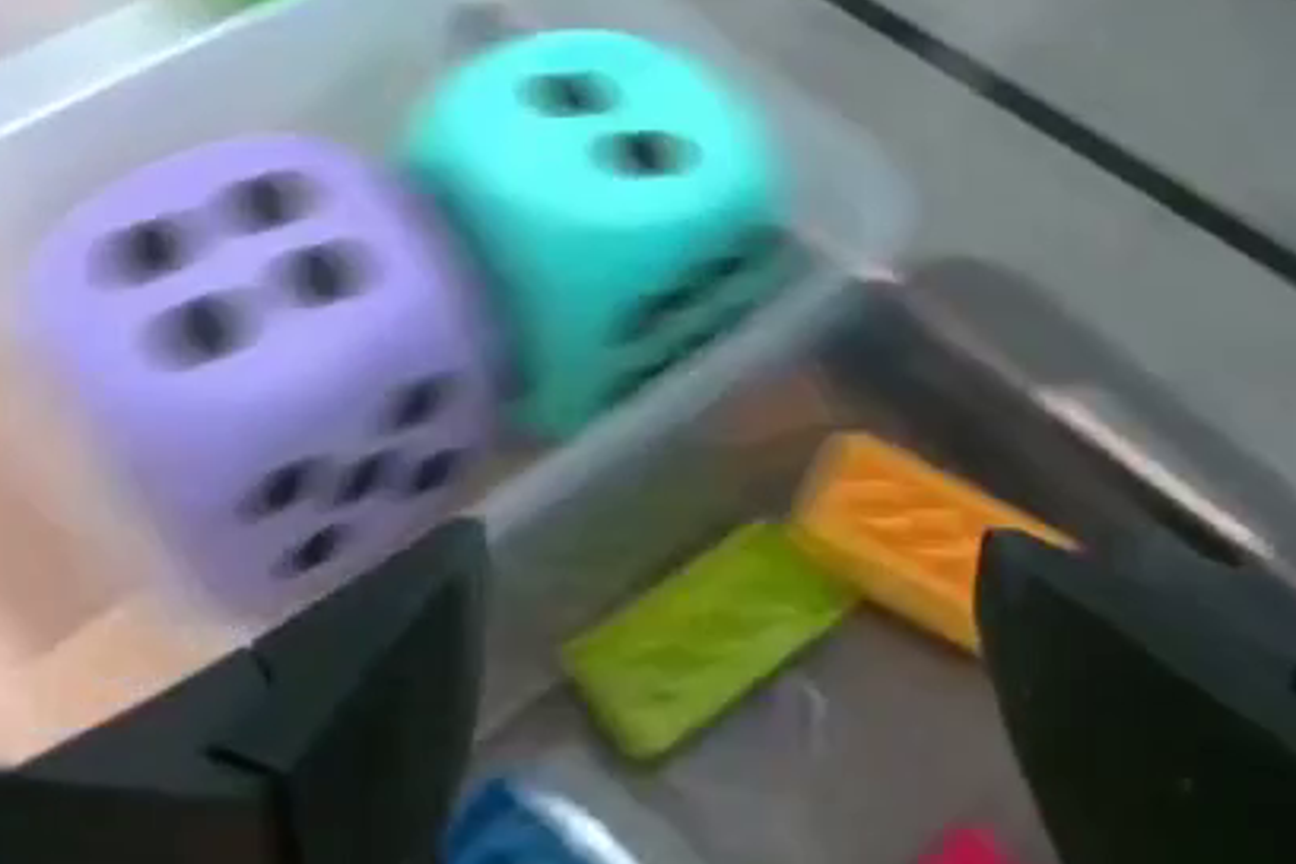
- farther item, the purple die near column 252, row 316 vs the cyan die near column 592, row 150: the cyan die
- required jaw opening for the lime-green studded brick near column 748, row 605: 1.3 in
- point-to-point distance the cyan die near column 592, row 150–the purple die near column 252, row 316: 3.4 in
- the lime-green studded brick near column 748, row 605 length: 2.6 in
